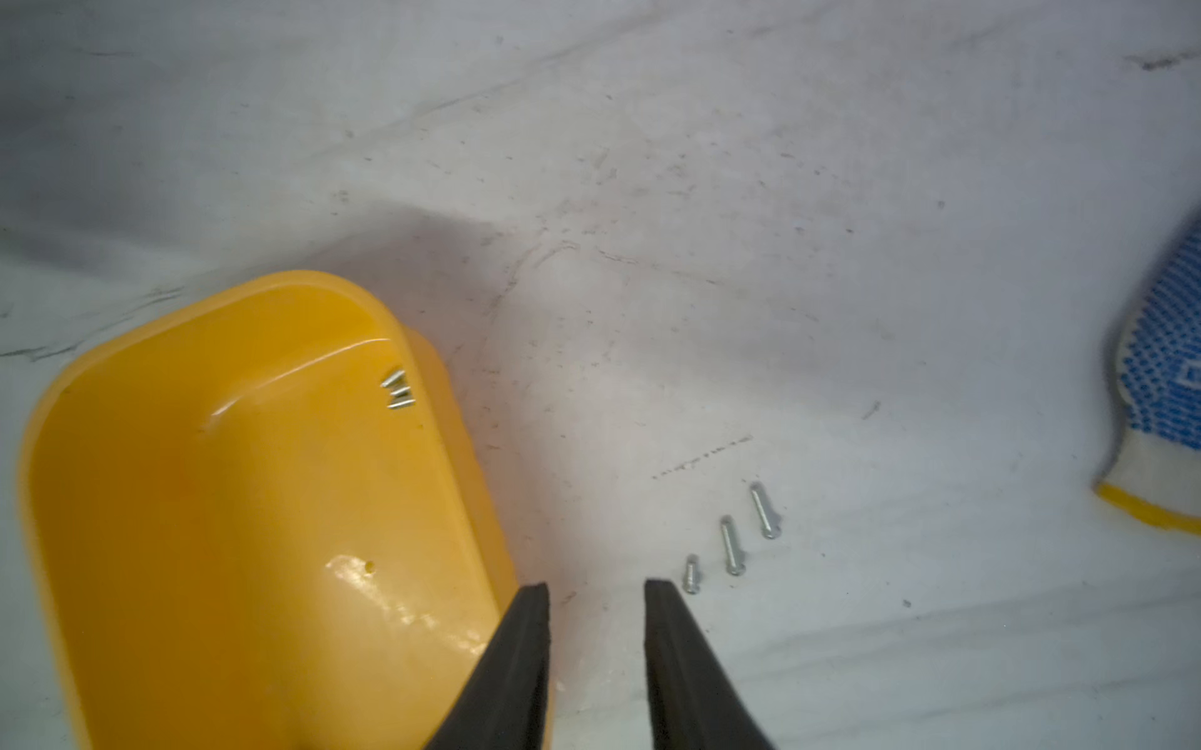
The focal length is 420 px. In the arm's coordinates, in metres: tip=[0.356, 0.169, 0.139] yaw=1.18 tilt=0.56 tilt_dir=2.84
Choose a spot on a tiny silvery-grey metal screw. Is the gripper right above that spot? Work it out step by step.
Tiny silvery-grey metal screw: pixel (735, 569)
Where the gripper would land: (607, 497)
Gap right in the picture ≈ 0.065 m
Gap up in the picture ≈ -0.031 m
Picture right, in the arm's axes = (cos(yaw), sin(yaw)) = (cos(1.18), sin(1.18)) = (0.381, 0.925)
Picture up, in the arm's axes = (-sin(yaw), cos(yaw)) = (-0.925, 0.381)
Move = gap right × picture right + gap up × picture up = 0.065 × (0.381, 0.925) + (-0.031) × (-0.925, 0.381) = (0.053, 0.048) m
Goal = tip + move = (0.356, 0.169) + (0.053, 0.048) = (0.409, 0.217) m
Distance to move = √(0.053² + 0.048²) = 0.072 m
Lined up (within 0.02 m)? 0.072 ≥ 0.02, so no
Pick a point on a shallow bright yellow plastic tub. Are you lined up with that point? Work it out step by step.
Shallow bright yellow plastic tub: pixel (273, 569)
Where the gripper would land: (607, 497)
Gap right in the picture ≈ -0.177 m
Gap up in the picture ≈ -0.038 m
Picture right, in the arm's axes = (cos(yaw), sin(yaw)) = (cos(1.18), sin(1.18)) = (0.381, 0.925)
Picture up, in the arm's axes = (-sin(yaw), cos(yaw)) = (-0.925, 0.381)
Move = gap right × picture right + gap up × picture up = -0.177 × (0.381, 0.925) + (-0.038) × (-0.925, 0.381) = (-0.032, -0.178) m
Goal = tip + move = (0.356, 0.169) + (-0.032, -0.178) = (0.324, -0.009) m
Distance to move = √((-0.032)² + (-0.178)²) = 0.181 m
Lined up (within 0.02 m)? 0.181 ≥ 0.02, so no
